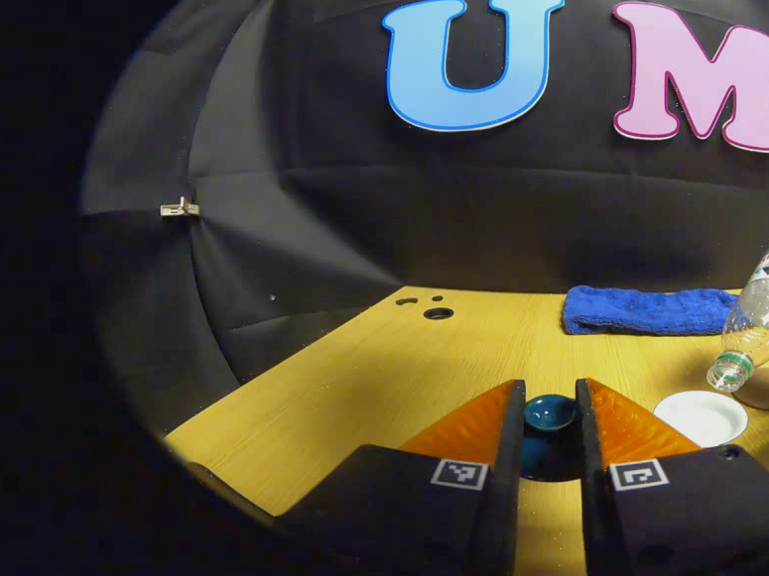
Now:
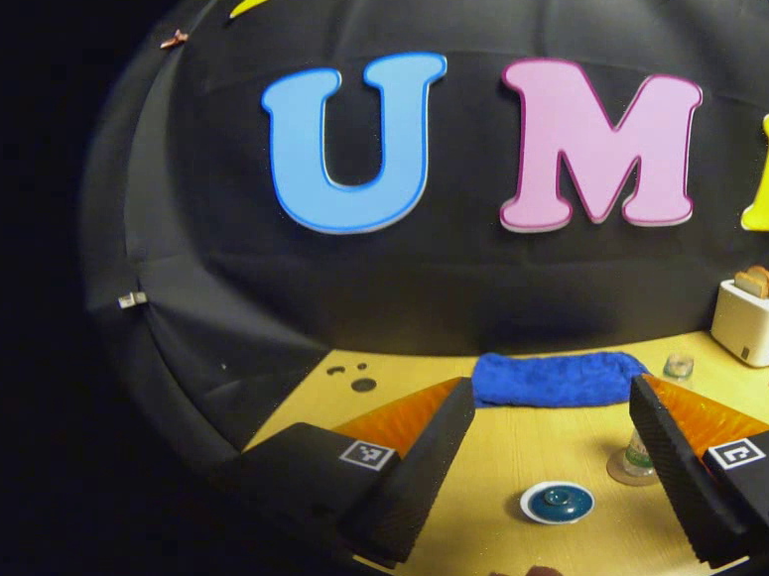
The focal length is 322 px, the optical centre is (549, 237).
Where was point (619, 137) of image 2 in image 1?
[716, 67]
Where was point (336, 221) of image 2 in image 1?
[449, 121]
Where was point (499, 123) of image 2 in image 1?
[611, 47]
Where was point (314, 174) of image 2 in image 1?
[433, 79]
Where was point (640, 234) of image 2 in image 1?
[737, 162]
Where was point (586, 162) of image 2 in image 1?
[690, 84]
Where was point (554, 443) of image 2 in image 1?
[662, 369]
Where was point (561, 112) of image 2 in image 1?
[665, 41]
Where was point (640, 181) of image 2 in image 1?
[736, 108]
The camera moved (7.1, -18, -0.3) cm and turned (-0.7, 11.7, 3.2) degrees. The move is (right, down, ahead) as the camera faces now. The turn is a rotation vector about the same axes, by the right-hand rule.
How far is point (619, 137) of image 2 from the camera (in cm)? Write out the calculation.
Same point in image 1: (716, 67)
Lens distortion: too large to triangulate
Depth by eye ≈ 49.9 cm
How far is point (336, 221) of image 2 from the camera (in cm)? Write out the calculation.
Same point in image 1: (449, 121)
Lens distortion: too large to triangulate
Depth by eye ≈ 43.2 cm
